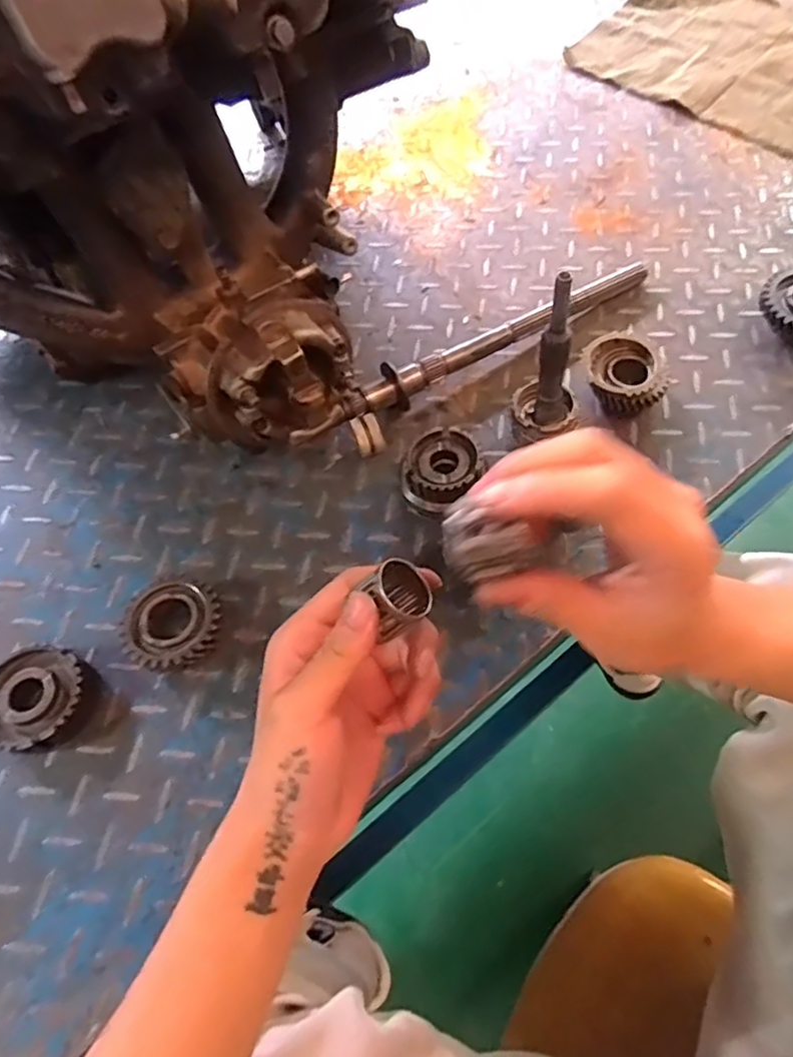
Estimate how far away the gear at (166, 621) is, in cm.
44.0
